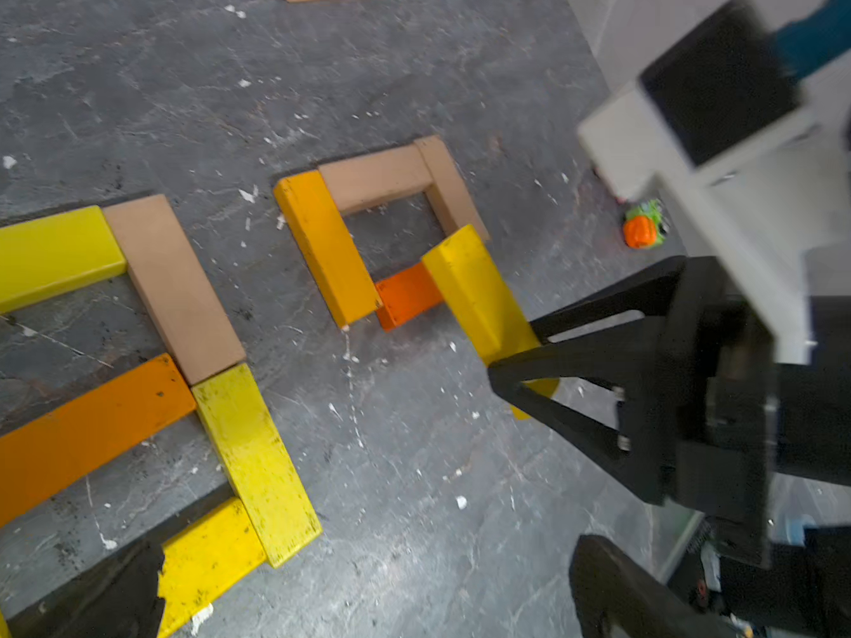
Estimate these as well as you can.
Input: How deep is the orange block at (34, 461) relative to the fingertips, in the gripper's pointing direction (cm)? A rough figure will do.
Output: Approximately 6 cm.
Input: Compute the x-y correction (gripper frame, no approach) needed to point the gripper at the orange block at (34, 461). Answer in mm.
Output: Left: 131 mm, down: 31 mm.
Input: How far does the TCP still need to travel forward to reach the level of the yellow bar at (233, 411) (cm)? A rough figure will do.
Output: Approximately 11 cm.
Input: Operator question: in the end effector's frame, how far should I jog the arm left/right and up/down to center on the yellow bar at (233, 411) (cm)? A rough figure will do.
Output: Left: 7 cm, down: 4 cm.
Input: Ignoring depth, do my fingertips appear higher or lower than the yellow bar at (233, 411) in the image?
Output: Lower.
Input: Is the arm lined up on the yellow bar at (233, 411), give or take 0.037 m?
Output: No.
